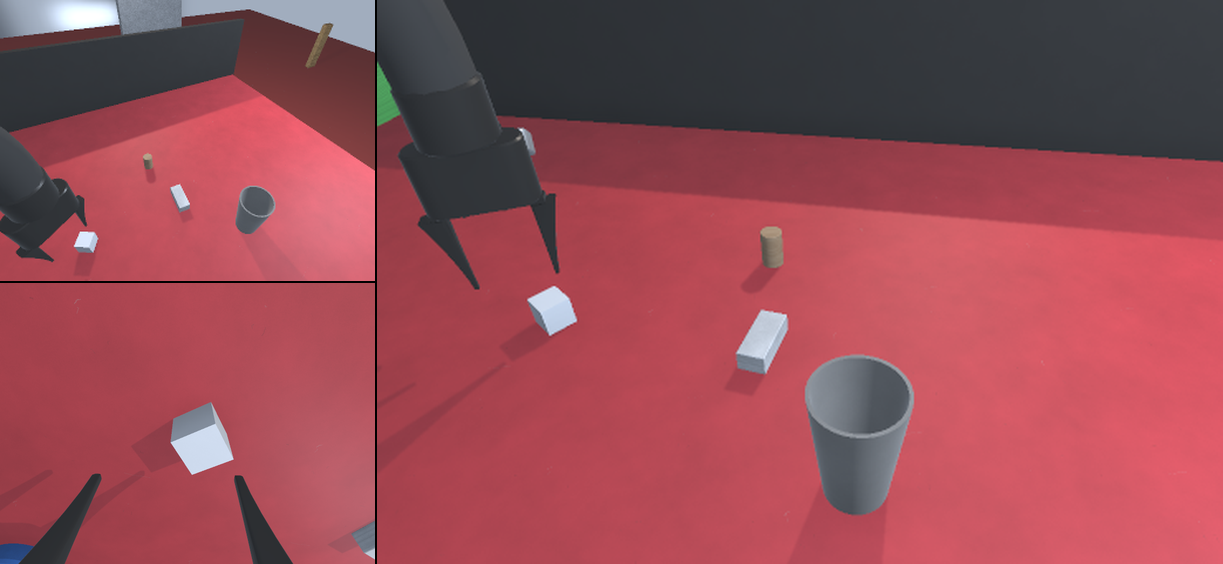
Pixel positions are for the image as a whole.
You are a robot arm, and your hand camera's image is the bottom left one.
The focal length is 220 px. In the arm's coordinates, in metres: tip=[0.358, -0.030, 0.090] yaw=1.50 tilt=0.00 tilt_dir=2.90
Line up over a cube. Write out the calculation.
Cube: pixel (201, 439)
Going straight down, the gripper lands at: (173, 422)
Error right in the image ~ 0.020 m
Error up in the image ~ 0.006 m (measured parallel to the ground, though from here the point appears below the landing spot)
Image right, in the arm's axes = (cos(yaw), sin(yaw)) = (cos(1.50), sin(1.50)) = (0.071, 0.997)
Image up, in the arm's axes = (-sin(yaw), cos(yaw)) = (-0.997, 0.071)
Move = error right * image right + error up * image up = 0.020 * (0.071, 0.997) + 0.006 * (-0.997, 0.071) = (-0.005, 0.020) m
Target = tip + move = (0.358, -0.030) + (-0.005, 0.020) = (0.353, -0.010) m
Length of the move = sqrt((-0.005)**2 + 0.020**2) = 0.021 m
Already lined up (within 0.02 m)? 0.021 >= 0.02, so no
